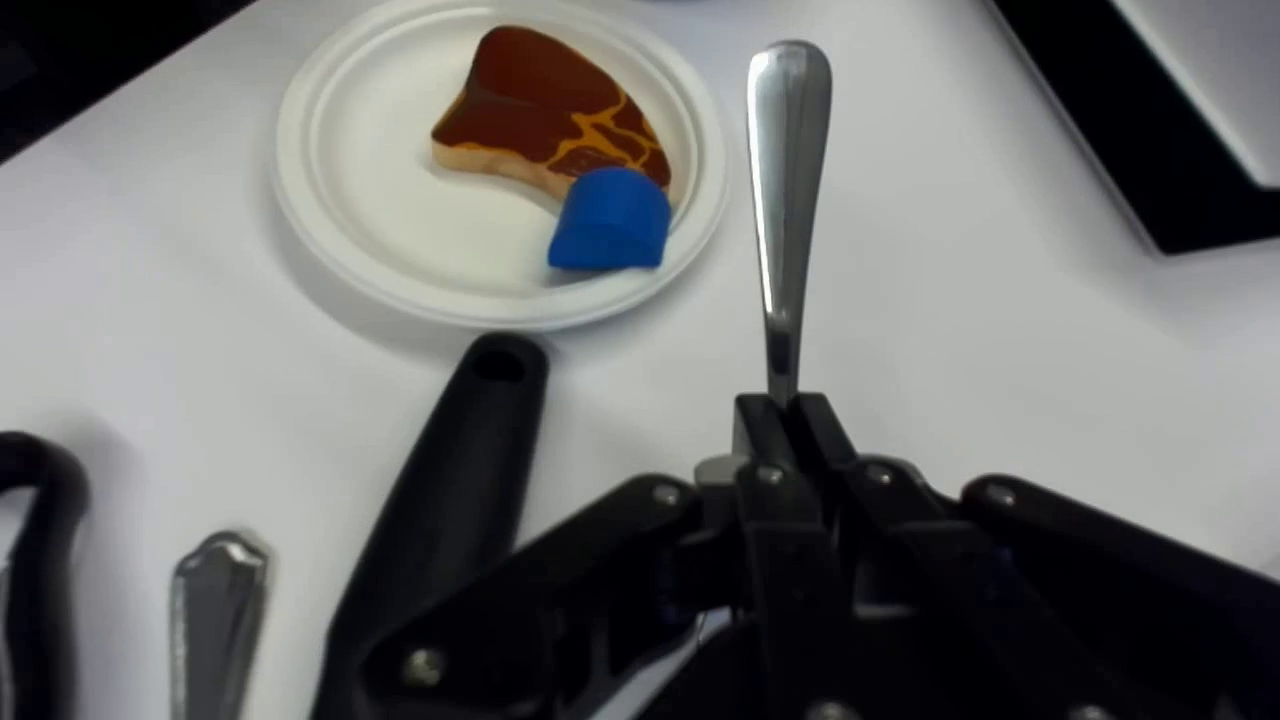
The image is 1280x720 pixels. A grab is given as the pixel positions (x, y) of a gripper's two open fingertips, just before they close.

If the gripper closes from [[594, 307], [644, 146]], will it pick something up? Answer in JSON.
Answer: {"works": true}

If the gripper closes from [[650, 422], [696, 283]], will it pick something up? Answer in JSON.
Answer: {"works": false, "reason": "misses"}

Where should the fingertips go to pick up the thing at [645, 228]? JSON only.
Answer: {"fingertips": [[601, 293], [629, 152]]}

